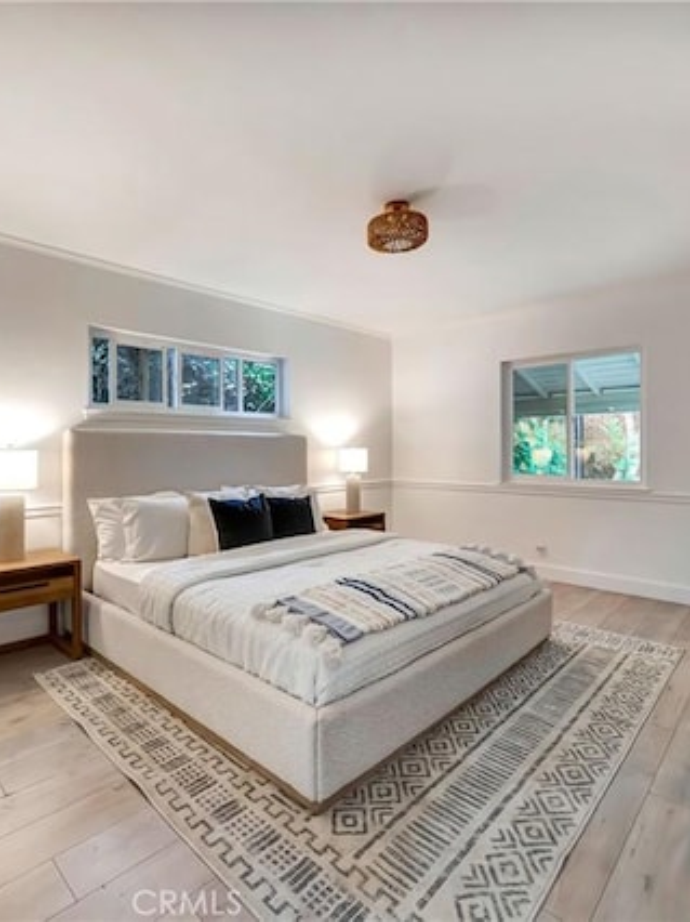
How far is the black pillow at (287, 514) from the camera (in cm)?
379.5
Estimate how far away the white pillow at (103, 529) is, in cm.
328.5
